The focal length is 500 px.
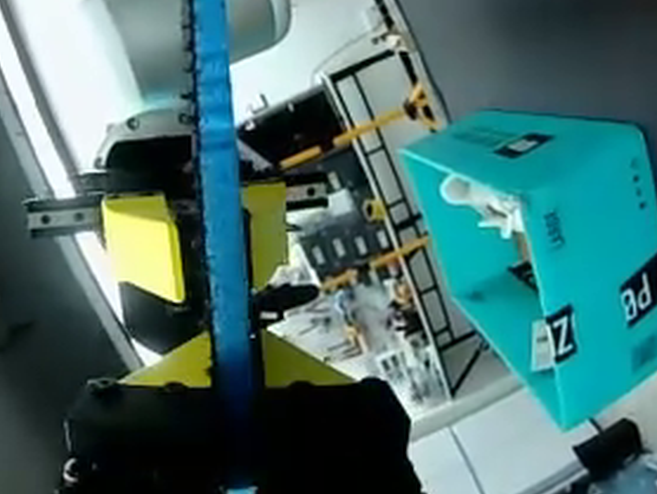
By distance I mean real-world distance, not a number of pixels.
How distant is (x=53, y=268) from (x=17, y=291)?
33.8cm

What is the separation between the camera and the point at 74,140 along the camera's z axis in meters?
2.998

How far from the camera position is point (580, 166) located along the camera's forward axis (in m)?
0.398

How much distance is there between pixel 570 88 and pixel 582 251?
19.2 centimetres

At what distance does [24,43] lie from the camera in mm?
2733

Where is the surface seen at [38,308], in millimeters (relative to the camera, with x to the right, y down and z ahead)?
(-1926, 501, 2988)

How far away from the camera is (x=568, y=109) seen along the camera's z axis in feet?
1.681

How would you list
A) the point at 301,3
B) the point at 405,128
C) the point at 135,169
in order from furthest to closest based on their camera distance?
1. the point at 405,128
2. the point at 301,3
3. the point at 135,169

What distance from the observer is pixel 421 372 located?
3584 millimetres

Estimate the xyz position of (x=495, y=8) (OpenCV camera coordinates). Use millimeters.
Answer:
(220, -284, 551)

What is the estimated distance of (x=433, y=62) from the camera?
0.867 m

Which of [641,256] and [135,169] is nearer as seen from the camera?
[135,169]

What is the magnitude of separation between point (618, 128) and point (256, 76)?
291.7 centimetres

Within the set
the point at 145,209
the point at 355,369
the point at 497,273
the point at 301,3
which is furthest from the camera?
the point at 355,369

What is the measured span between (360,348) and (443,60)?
3.104 m

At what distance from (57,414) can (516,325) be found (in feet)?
11.135

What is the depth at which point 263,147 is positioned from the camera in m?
2.530

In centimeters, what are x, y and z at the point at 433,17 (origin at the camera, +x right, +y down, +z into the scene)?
(18.7, -37.0, 75.8)

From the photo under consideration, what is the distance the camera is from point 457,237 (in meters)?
0.823

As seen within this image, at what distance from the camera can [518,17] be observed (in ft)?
1.680

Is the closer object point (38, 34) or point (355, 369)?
point (38, 34)

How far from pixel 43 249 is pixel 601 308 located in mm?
3241

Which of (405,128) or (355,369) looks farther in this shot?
(355,369)
